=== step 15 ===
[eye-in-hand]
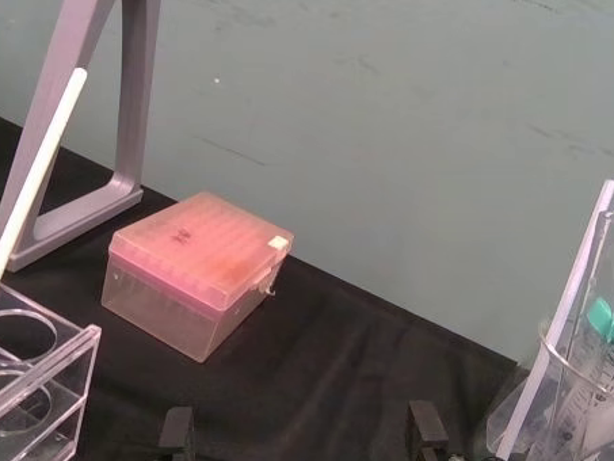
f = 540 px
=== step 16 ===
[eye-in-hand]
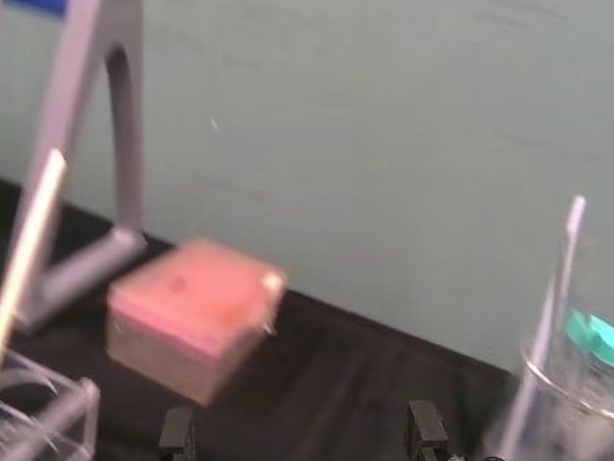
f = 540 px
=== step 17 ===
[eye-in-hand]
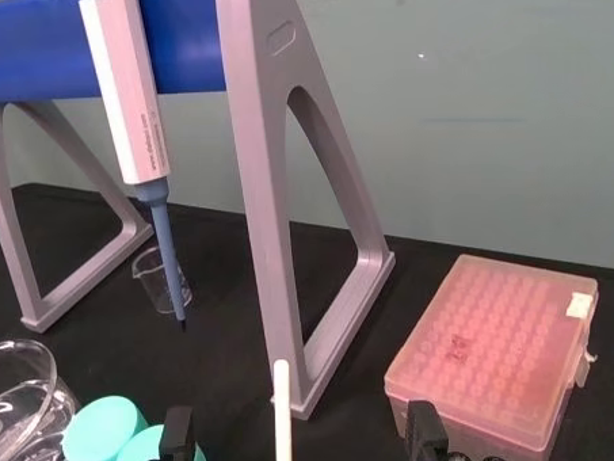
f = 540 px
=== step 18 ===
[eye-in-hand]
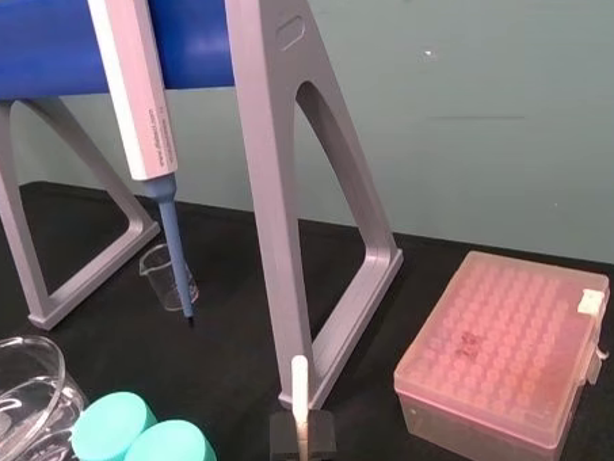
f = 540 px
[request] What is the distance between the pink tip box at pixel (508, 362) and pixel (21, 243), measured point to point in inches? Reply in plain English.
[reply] The distance of the pink tip box at pixel (508, 362) from pixel (21, 243) is about 15.6 inches.
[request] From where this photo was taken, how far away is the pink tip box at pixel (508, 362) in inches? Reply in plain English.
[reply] The camera depth at the pink tip box at pixel (508, 362) is 11.3 inches.
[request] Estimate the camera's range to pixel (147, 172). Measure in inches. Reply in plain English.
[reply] Looking through the camera, pixel (147, 172) is about 11.9 inches away.
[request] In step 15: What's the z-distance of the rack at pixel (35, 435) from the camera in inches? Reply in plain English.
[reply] Measured from the camera, the rack at pixel (35, 435) is 8.2 inches away.
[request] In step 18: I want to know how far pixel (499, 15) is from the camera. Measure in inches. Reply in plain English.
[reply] Pixel (499, 15) lies at roughly 23.7 inches from the camera.
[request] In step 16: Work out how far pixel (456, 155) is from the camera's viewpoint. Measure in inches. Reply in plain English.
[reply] From the lens, pixel (456, 155) is about 27.9 inches away.
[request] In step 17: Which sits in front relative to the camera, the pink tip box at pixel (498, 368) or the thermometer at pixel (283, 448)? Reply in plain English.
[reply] Of the pink tip box at pixel (498, 368) and the thermometer at pixel (283, 448), the one in front from the camera's view is the thermometer.
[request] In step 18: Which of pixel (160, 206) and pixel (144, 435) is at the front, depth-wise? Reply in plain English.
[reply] When pixel (160, 206) and pixel (144, 435) are compared by distance to the camera, the closer is pixel (144, 435).
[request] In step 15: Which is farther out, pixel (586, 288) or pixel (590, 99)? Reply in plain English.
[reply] For pixel (586, 288) versus pixel (590, 99), the deeper object is pixel (590, 99).
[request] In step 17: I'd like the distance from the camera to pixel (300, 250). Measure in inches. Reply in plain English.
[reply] From where the picture was taken, pixel (300, 250) is about 19.9 inches away.
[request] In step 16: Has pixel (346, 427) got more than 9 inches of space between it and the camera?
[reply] Yep
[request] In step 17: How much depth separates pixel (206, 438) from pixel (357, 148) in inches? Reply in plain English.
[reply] Compared with pixel (206, 438), pixel (357, 148) is farther from the lens by 17.7 inches.
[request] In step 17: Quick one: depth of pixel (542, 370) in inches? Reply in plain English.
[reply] Seen from the camera, pixel (542, 370) lies at a depth of 11.1 inches.
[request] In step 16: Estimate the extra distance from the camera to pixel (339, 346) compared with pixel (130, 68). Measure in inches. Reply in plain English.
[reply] Pixel (339, 346) is farther from the camera than pixel (130, 68) by 2.3 inches.
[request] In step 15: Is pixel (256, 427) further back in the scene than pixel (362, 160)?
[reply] Nope
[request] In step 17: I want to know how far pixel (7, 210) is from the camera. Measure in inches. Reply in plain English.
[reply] From the lens, pixel (7, 210) is about 17.4 inches away.
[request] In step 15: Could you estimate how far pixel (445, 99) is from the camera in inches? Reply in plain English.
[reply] Along the camera's viewing axis, pixel (445, 99) is 26.9 inches out.
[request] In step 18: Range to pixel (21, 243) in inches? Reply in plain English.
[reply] Pixel (21, 243) is at a depth of 17.7 inches.
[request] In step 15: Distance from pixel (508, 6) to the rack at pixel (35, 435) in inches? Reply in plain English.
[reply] The estimated distance from pixel (508, 6) to the rack at pixel (35, 435) is 25.5 inches.
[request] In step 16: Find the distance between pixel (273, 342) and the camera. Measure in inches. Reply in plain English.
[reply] Along the camera's viewing axis, pixel (273, 342) is 16.8 inches out.
